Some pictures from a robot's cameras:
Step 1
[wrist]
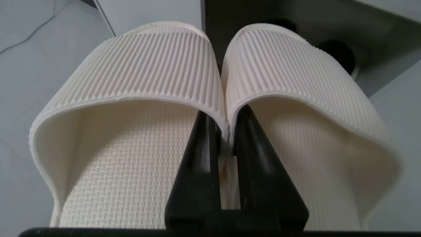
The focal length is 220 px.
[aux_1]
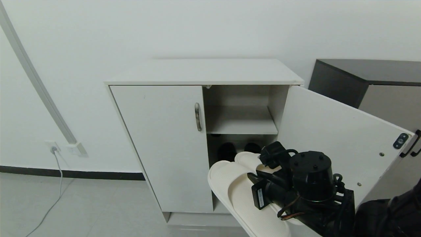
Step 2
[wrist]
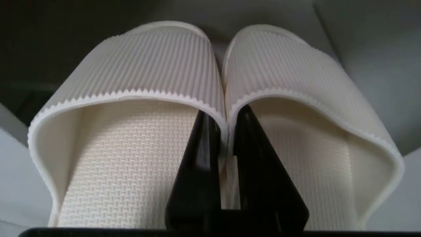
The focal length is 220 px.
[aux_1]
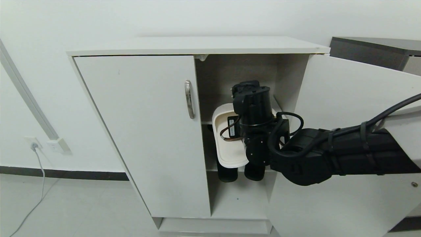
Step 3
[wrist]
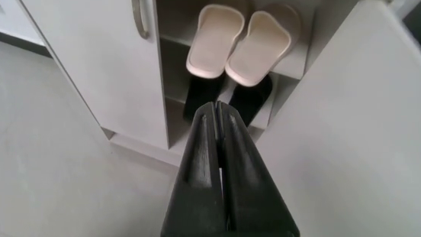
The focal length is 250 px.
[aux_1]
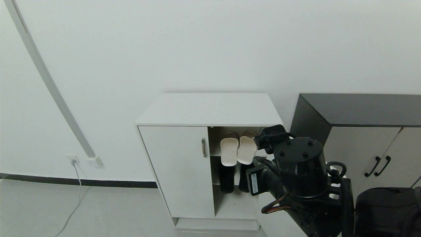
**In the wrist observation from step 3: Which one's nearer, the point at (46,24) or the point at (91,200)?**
the point at (46,24)

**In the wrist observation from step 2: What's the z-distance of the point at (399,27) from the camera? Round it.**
21 cm

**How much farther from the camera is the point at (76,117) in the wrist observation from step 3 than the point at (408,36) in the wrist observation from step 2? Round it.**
79 cm

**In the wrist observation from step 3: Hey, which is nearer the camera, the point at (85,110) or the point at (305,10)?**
the point at (305,10)

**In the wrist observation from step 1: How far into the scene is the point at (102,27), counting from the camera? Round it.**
99 cm

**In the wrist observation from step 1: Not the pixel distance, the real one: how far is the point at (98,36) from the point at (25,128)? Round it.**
49 cm

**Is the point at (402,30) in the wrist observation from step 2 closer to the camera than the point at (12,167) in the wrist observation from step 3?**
yes

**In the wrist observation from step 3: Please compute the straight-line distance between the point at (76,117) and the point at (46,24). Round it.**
55 cm

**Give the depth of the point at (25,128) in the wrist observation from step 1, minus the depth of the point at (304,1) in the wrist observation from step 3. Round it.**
29 cm

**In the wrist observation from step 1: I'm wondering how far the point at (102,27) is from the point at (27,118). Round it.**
50 cm

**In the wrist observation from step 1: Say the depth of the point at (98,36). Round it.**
98 cm

